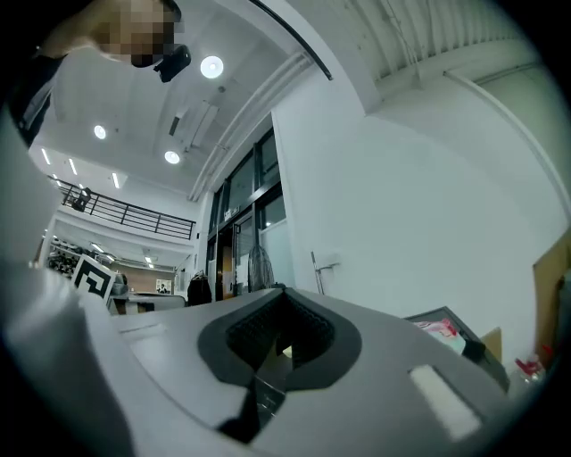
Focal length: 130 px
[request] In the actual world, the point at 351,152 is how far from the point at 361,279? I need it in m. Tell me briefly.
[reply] About 1.032 m, straight-line.
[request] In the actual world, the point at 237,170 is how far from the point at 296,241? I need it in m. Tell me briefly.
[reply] About 3.728 m, straight-line.
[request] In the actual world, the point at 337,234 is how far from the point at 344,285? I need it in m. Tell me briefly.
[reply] About 0.375 m, straight-line.
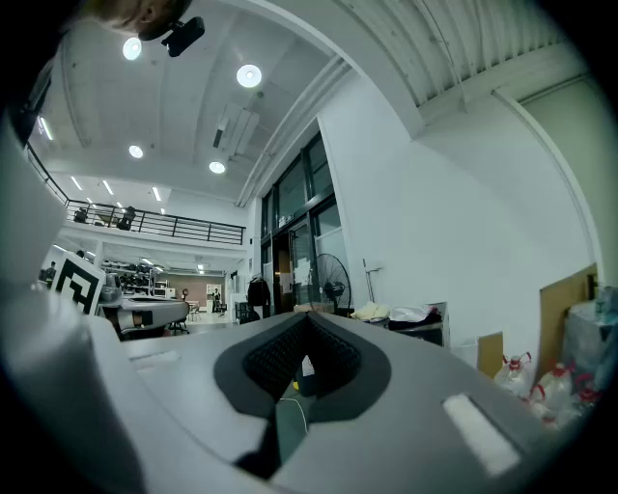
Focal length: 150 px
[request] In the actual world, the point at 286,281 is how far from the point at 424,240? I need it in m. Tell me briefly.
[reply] About 3.203 m, straight-line.
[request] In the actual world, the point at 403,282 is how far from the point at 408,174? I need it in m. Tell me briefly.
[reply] About 1.048 m, straight-line.
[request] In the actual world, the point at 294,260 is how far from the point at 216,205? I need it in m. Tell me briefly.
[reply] About 4.586 m, straight-line.
